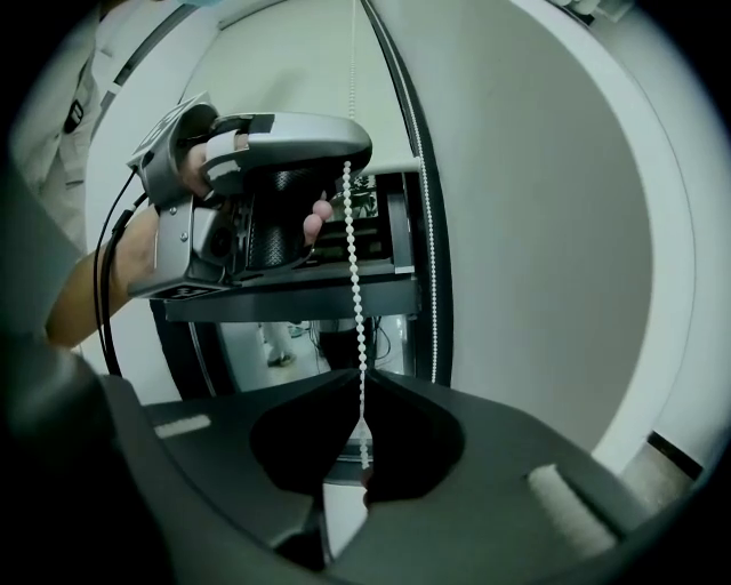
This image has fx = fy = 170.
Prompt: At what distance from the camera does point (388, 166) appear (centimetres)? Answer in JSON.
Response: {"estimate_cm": 22.9}

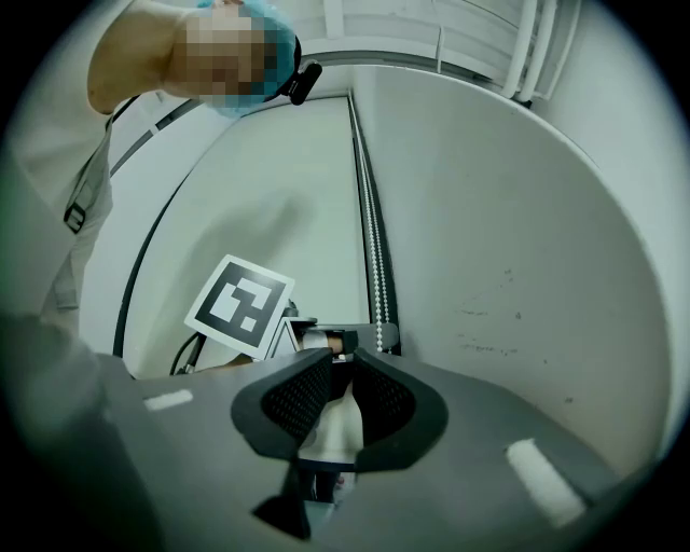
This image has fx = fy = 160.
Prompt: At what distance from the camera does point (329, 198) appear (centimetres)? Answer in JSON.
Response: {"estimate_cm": 35.2}

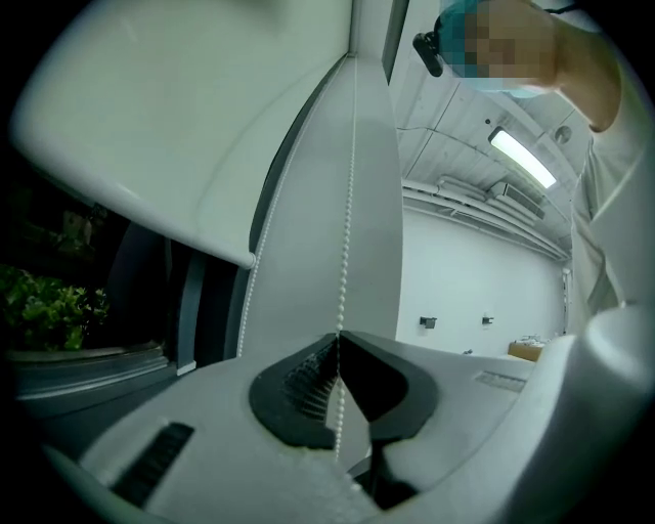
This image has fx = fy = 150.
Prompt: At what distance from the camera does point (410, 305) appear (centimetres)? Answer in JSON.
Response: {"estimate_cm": 164.0}

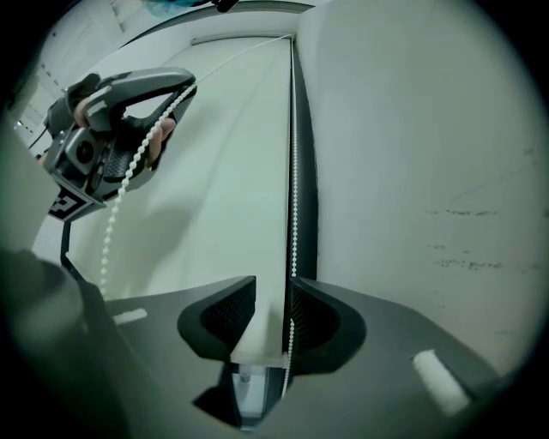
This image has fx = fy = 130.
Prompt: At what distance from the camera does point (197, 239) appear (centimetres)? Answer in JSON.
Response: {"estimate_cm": 17.3}

